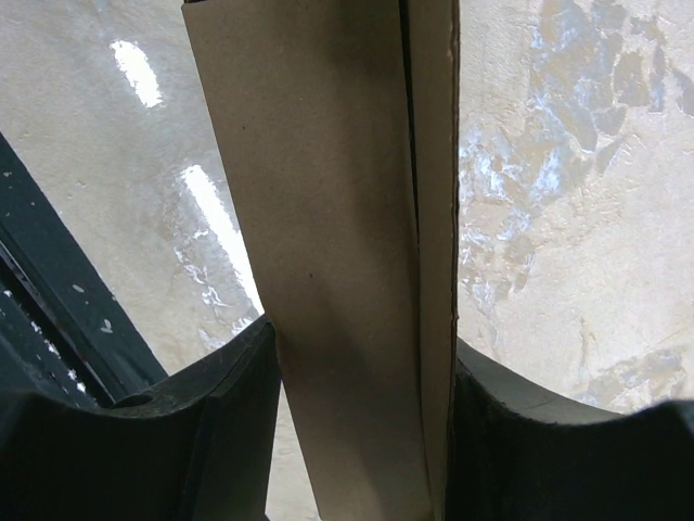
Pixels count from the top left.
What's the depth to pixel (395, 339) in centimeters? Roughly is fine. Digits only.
12
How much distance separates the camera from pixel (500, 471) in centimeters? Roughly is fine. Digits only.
6
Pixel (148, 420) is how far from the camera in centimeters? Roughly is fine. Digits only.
5
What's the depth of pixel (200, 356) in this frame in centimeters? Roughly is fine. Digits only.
24
